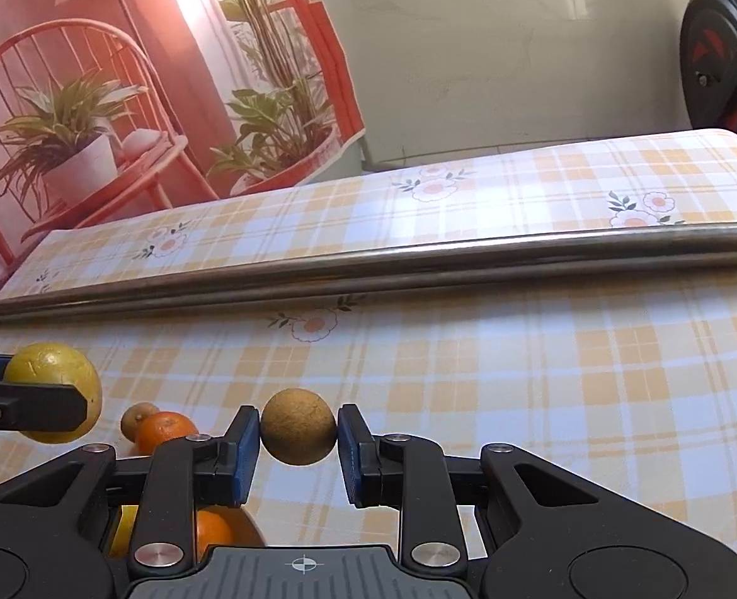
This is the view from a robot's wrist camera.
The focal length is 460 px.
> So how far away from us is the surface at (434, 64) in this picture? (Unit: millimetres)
roughly 1189 mm
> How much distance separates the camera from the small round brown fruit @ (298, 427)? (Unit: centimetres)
roughly 12.9 cm
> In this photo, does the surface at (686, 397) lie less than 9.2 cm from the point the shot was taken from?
no
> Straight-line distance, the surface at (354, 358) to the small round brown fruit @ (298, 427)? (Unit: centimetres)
roughly 15.0 cm
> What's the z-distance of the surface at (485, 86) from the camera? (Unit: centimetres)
roughly 121.5 cm
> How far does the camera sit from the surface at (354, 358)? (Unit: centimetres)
roughly 27.9 cm
